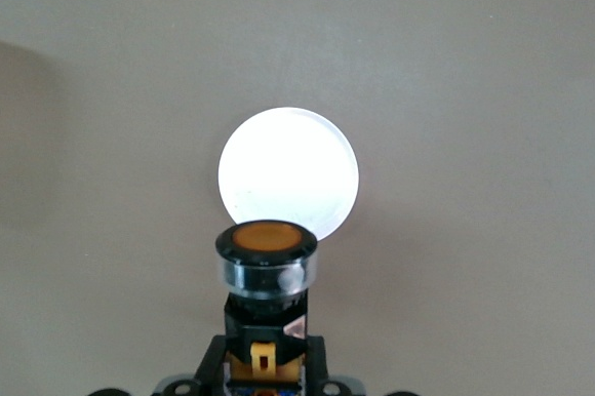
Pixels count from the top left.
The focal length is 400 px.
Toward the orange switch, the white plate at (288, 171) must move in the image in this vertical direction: down.
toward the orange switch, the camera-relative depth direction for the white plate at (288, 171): closer
